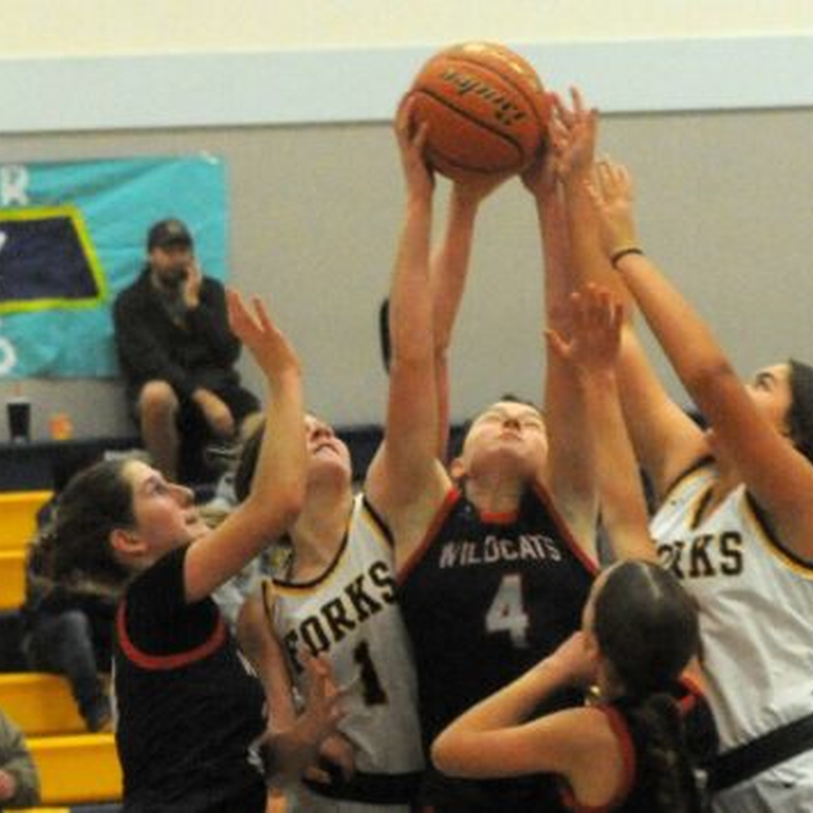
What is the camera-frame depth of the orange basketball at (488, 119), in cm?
788.8
